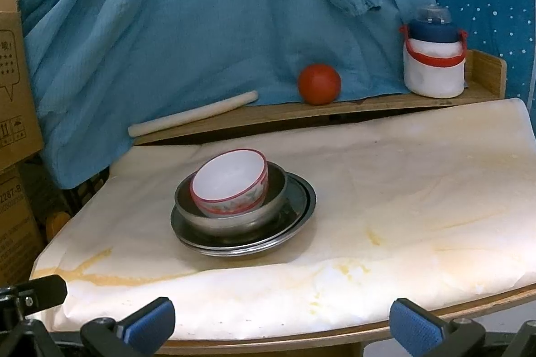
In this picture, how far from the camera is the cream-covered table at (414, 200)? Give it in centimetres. 40.0 cm
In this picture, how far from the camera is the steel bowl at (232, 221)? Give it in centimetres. 33.1 cm
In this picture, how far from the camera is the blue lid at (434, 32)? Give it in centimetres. 45.4 cm
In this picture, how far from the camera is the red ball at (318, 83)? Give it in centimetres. 51.8 cm
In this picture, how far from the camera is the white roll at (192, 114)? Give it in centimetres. 54.8 cm
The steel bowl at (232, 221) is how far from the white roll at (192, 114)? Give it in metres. 0.301 m
